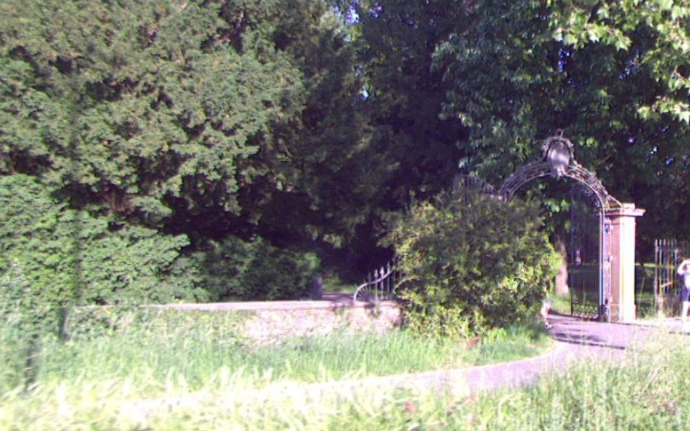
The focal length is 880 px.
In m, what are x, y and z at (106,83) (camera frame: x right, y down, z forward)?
(-6.39, -3.42, 25.23)

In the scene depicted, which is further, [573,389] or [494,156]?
[494,156]

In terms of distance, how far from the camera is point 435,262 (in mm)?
19053

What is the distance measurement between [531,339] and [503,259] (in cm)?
208

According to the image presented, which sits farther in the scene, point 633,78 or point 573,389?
point 633,78

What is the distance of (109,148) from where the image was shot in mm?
22432

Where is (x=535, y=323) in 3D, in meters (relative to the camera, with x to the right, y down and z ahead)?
(3.98, 2.18, 17.97)

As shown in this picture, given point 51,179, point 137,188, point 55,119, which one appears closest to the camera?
point 55,119

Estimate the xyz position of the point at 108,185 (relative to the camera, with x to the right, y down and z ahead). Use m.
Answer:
(-6.59, -0.78, 26.17)

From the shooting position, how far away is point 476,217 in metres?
19.3

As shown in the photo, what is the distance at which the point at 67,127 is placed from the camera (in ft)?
69.8

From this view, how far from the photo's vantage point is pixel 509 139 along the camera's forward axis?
31.3 m

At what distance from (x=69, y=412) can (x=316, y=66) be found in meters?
16.6

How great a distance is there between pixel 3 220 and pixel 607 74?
63.0ft

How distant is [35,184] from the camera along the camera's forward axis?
23.4 m

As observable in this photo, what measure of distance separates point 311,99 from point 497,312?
7860mm

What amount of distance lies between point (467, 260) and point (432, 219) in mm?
1993

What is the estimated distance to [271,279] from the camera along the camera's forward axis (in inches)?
1047

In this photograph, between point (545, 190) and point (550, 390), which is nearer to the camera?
point (550, 390)

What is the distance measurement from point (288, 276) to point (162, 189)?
16.3 ft

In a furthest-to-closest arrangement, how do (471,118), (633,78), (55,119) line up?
(471,118) > (633,78) > (55,119)

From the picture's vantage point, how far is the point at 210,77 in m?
20.8

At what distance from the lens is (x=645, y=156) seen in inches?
1153
